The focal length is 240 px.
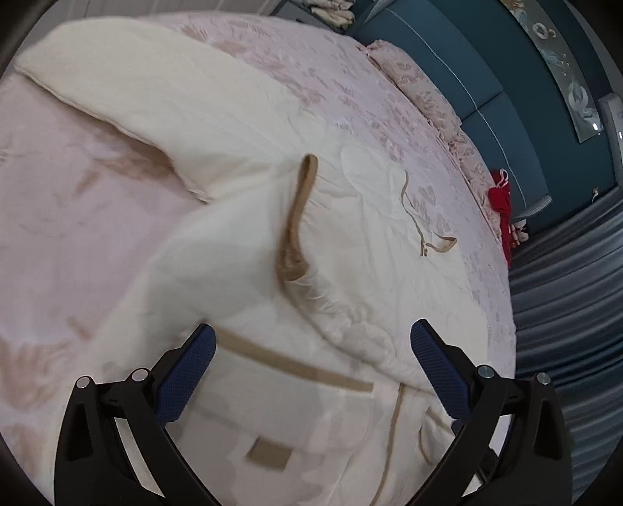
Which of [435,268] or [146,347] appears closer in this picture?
[146,347]

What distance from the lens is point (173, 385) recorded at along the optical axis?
65mm

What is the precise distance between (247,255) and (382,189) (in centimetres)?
22.7

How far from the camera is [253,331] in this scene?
0.141 m

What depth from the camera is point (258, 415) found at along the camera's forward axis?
4.63 inches

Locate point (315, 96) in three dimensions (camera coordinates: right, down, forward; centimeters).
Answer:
(0.6, -26.7, 34.7)

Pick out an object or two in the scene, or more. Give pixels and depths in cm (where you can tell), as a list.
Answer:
- teal upholstered headboard (487, 78)
- large cream garment (241, 218): 15.5 cm
- floral pillow (417, 86): 90.2 cm
- tan band (292, 234)
- pink bedspread (78, 202)
- thin tan cord (419, 231)

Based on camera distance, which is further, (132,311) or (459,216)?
(459,216)

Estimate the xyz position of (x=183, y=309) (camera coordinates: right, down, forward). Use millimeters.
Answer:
(-70, 31, 116)

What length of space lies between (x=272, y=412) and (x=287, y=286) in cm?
8.7

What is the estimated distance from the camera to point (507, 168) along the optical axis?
3.904 feet

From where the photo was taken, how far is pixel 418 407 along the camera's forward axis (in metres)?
0.216

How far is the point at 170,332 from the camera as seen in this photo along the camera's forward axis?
0.352ft

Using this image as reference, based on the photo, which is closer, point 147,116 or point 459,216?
point 147,116

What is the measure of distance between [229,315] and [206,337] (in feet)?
0.119

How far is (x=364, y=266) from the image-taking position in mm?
231

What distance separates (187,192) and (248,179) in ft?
0.165

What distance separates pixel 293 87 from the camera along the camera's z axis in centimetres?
31.5
